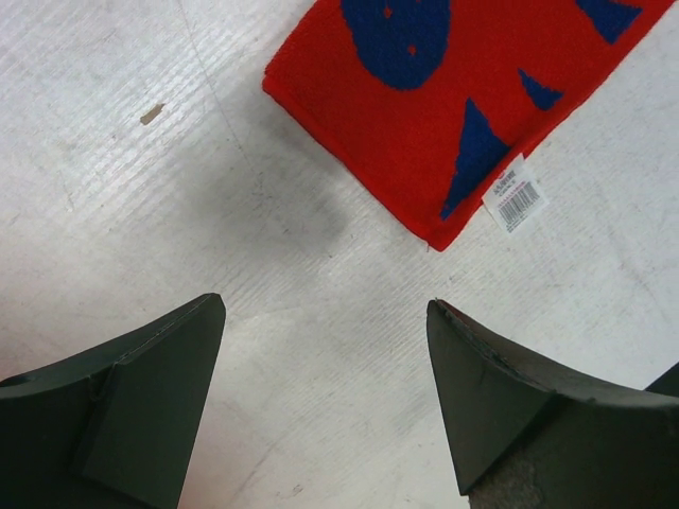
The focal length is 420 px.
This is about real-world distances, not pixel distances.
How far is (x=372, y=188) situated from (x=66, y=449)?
0.534 feet

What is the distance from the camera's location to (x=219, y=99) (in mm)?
178

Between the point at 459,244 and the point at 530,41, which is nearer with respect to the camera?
the point at 530,41

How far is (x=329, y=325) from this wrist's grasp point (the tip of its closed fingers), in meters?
0.080

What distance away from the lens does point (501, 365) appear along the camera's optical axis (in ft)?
0.287

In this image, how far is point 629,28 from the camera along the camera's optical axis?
19.6 cm

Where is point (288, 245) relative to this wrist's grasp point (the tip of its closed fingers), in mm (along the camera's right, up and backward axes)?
(-19, 24, -58)

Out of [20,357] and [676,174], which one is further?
[676,174]

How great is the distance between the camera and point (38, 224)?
0.180 metres

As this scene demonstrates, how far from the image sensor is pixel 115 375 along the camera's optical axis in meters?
0.080

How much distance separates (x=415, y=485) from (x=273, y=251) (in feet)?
0.641

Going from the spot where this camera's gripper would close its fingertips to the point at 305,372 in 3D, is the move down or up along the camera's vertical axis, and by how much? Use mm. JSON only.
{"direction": "down", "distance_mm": 46}

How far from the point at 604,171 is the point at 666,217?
0.061m

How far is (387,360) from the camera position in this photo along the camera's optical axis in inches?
9.56

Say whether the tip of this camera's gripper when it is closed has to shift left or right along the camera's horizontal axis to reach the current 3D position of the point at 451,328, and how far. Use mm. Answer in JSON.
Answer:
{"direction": "right", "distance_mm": 38}

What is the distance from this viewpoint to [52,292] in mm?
190

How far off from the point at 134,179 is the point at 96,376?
127mm

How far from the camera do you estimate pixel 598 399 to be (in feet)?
0.214

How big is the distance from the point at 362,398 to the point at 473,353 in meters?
0.162

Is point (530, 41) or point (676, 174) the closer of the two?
point (530, 41)

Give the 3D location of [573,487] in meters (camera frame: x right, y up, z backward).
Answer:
(0.035, -0.034, -0.061)

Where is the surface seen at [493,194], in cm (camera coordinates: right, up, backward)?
(8.3, 3.4, -22.1)

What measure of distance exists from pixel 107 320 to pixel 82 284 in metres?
0.021

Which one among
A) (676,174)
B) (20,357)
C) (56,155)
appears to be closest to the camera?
(56,155)

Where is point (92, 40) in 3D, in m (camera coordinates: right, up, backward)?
(-0.096, 0.086, -0.162)

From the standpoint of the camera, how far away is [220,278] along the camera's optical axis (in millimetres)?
205

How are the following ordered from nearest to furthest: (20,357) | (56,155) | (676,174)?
(56,155) < (20,357) < (676,174)
